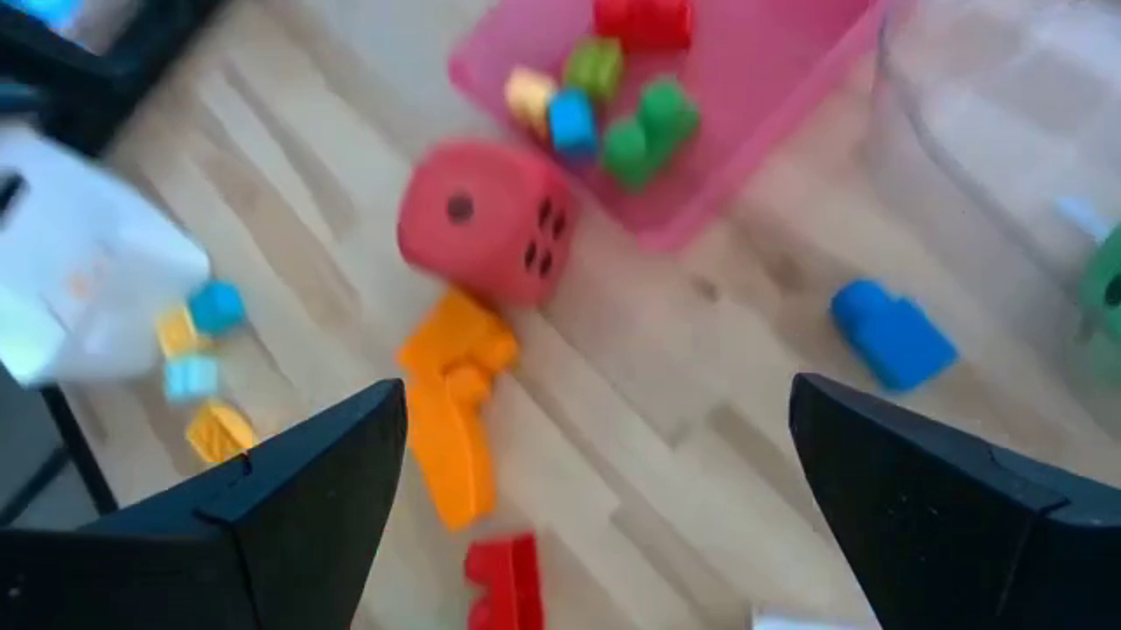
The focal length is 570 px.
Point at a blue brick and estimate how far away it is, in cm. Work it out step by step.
Pixel: (901, 347)
Edge pixels: (850, 284), (929, 378)
Span in the image = √((929 − 850)² + (378 − 284)²) = 123 px
Physical span ≈ 5.9 cm
Depth = focal length × physical span ÷ span in the image = 570 × 5.9 ÷ 123 = 27.3 cm
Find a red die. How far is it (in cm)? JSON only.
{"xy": [487, 216], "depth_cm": 31.3}
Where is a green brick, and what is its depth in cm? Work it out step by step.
Pixel: (643, 139)
Edge pixels: (612, 174), (685, 93)
Span in the image = √((685 − 612)² + (174 − 93)²) = 109 px
Physical span ≈ 6.3 cm
Depth = focal length × physical span ÷ span in the image = 570 × 6.3 ÷ 109 = 32.9 cm
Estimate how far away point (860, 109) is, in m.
0.338
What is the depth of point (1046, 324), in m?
0.290
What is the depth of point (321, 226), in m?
0.450
